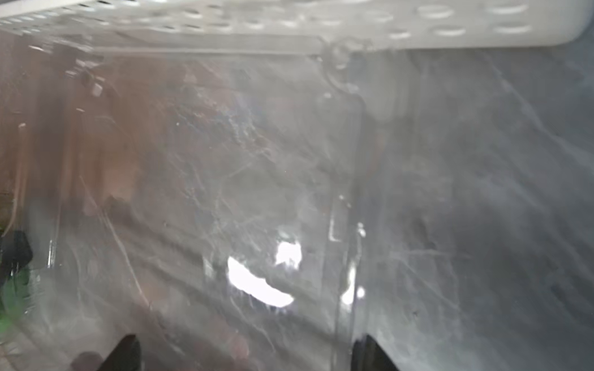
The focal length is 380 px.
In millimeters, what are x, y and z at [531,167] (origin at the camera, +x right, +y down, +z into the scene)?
(70, -6, 126)

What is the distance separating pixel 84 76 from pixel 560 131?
0.280 meters

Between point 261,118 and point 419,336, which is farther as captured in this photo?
point 261,118

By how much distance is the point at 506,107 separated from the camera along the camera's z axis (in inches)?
5.09

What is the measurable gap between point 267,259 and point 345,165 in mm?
53

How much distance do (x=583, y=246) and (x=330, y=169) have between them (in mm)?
79

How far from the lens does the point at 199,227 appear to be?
0.641 feet

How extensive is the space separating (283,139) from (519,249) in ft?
0.301

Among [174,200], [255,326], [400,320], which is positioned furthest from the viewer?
[174,200]

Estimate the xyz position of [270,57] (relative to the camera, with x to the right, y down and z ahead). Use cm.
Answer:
(-1.3, -5.7, 17.5)

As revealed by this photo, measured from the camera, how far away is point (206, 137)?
19.4cm

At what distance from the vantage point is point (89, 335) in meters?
0.242

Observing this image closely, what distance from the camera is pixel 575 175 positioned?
0.121m

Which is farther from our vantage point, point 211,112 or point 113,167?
point 113,167

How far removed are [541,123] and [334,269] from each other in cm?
8.3

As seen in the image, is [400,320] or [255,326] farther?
[255,326]

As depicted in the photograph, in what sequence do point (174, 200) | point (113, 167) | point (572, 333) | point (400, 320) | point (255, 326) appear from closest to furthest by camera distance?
point (572, 333), point (400, 320), point (255, 326), point (174, 200), point (113, 167)

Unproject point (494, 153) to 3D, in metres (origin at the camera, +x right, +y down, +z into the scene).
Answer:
(0.062, -0.011, 0.131)

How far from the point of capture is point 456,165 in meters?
0.136

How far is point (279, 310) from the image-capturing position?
17.0cm

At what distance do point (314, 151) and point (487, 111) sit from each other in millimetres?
63

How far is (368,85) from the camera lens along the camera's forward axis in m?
0.151

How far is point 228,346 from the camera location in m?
0.183
